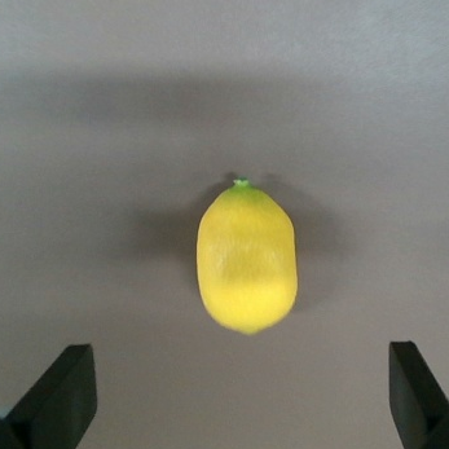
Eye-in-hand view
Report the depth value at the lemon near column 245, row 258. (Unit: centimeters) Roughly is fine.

I'd say 28 centimeters.

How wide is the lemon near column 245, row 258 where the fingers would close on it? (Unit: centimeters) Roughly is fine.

Best guess: 6 centimeters.

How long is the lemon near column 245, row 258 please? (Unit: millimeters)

Looks like 93 millimeters.

